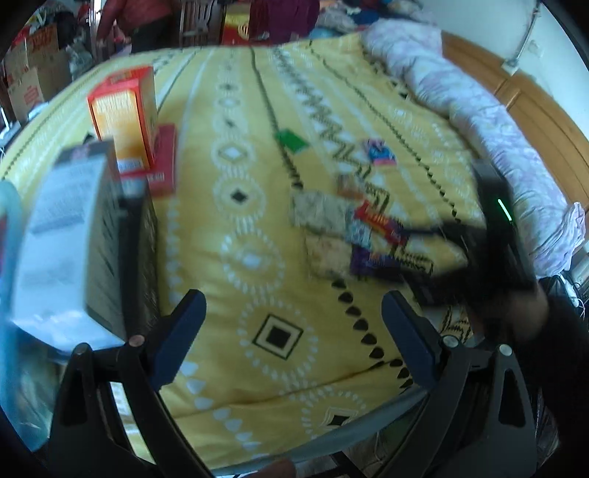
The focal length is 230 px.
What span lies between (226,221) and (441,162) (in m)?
0.549

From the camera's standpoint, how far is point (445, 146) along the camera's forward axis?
52.6cm

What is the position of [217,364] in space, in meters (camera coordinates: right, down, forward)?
(-0.068, 0.119, 0.178)

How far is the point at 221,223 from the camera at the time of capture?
27.2 cm

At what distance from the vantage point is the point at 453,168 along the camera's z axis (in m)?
0.475

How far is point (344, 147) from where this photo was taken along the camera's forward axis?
1.430 ft

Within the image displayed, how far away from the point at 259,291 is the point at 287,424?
5.74 inches

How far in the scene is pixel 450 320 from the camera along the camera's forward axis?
0.814 ft

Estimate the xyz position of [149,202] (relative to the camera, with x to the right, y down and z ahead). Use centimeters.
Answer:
(-15.6, -3.6, 21.5)

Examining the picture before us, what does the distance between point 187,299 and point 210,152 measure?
30.8 cm

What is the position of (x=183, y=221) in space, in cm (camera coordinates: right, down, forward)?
(-13.4, -1.8, 26.1)

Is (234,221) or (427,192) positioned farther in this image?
(427,192)

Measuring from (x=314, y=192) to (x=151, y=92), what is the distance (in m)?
0.286

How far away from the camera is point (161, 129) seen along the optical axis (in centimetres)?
33.9

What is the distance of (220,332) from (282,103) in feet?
1.704

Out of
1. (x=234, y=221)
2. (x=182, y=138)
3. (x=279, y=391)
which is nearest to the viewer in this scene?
(x=279, y=391)

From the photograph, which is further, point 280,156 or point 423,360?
point 280,156

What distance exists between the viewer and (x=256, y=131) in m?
0.401

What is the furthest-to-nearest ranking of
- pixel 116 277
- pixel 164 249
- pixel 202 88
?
pixel 202 88 → pixel 164 249 → pixel 116 277

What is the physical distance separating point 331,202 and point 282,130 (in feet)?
0.659

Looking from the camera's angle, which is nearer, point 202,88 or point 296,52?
point 202,88

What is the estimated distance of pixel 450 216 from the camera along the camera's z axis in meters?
0.383

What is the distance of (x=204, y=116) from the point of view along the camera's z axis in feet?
1.309
